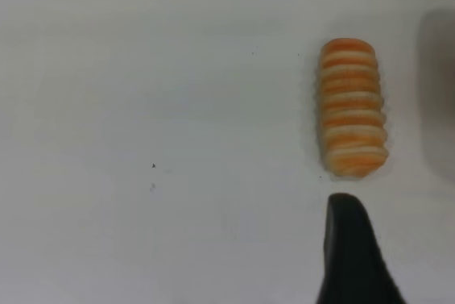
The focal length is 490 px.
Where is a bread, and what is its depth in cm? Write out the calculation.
Location: (351, 118)
Opposite edges: (348, 39), (355, 176)
Apparent size = sqrt((355 - 348)^2 + (176 - 39)^2) = 137 px
Physical size ≈ 14.2 cm
Distance = focal length * physical size / apparent size = 490 * 14.2 / 137 = 50.8 cm
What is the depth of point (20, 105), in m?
0.518
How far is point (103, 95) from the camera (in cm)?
52.2
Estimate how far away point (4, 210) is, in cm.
47.5
